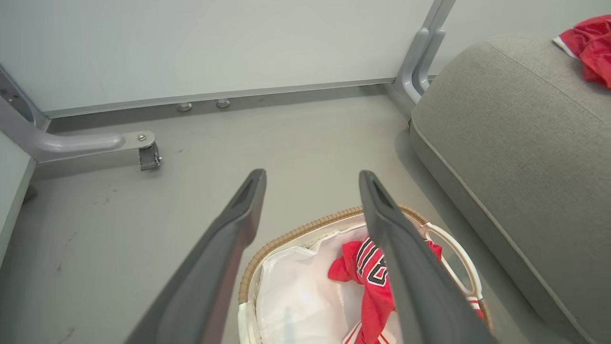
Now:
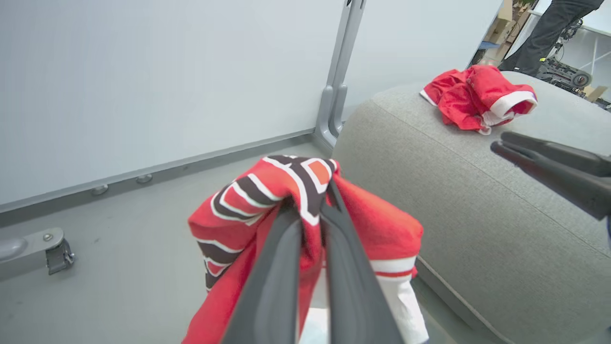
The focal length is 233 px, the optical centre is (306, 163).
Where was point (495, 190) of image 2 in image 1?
out of view
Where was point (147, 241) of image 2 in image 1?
[223, 160]
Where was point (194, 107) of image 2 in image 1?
[281, 32]
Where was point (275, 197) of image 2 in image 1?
moved
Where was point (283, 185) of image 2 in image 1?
moved
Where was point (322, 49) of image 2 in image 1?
out of view
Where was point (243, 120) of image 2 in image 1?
[325, 55]
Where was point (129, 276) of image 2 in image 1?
[205, 187]
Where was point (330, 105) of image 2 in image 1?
[419, 53]
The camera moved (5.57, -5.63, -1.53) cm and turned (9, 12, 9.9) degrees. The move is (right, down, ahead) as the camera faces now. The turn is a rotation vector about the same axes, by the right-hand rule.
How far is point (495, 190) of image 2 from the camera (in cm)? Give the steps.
Same point in image 1: out of view, so can't triangulate
Estimated depth ≈ 35.4 cm
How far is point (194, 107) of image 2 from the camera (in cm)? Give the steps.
Same point in image 1: (281, 32)
Lens distortion: small
With the camera's turn undone = (281, 32) rotated by (-9, -12, -9.9) degrees = (214, 81)
Disparity in y = 81 − 107 = -26 px
Pixels from centre = 81 − 163 = -82 px
Depth = (focal length × move down − pixels from centre × move ahead) / disparity = (233 × (-5.63) − (-82) × (-1.53)) / (-26) = (-1311.79 − 125.46) / (-26) = -1437.25 / (-26) = 55.3 cm
